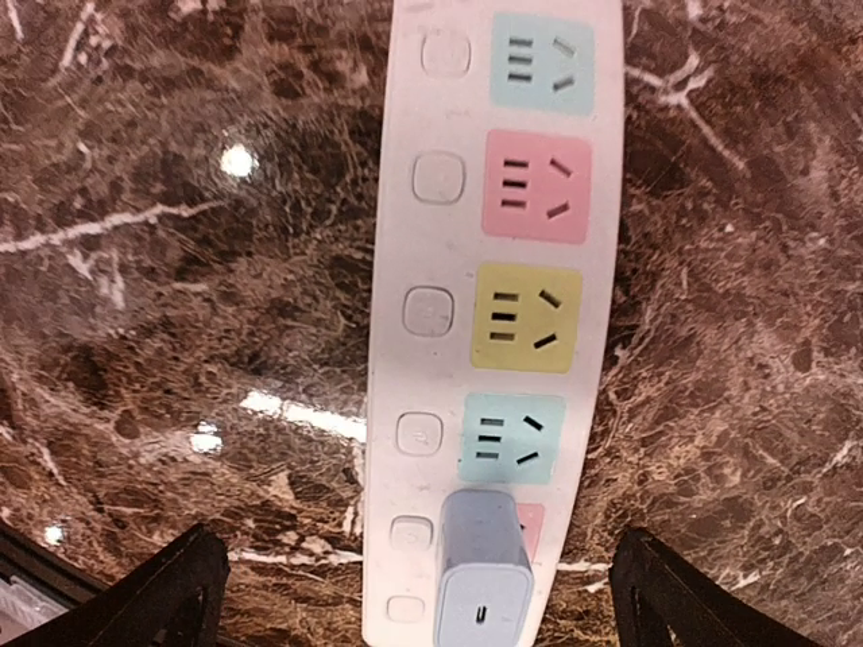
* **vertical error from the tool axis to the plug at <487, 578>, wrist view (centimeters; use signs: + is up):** -2.7
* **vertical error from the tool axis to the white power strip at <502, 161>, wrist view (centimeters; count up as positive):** +7.5
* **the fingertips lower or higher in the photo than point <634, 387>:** lower
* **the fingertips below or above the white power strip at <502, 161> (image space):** below
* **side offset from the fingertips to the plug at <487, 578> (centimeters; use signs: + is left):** -1.9
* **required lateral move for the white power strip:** right
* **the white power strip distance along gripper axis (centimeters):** 8.2
